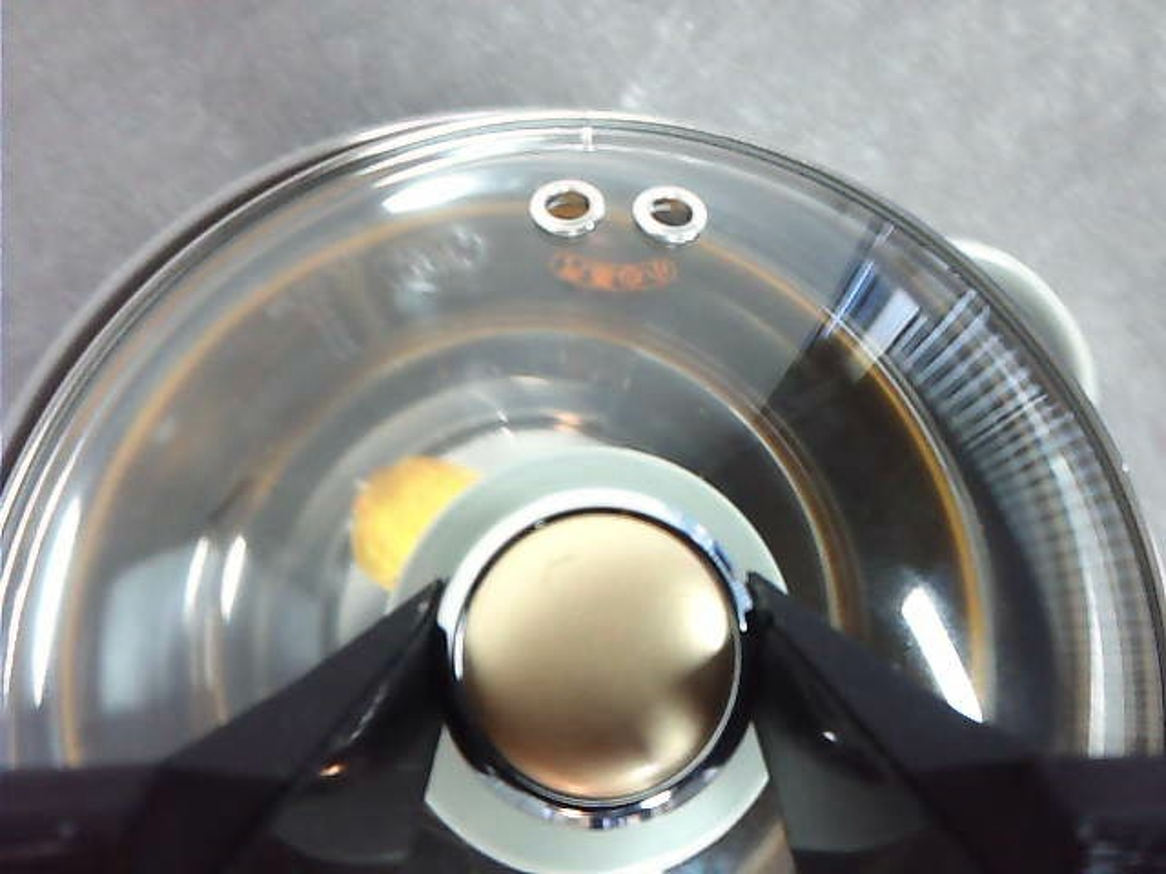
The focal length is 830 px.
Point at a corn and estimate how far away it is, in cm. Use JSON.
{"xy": [405, 514], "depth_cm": 19.0}
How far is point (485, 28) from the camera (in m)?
0.37
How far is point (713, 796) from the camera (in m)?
0.13
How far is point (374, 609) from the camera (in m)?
0.20
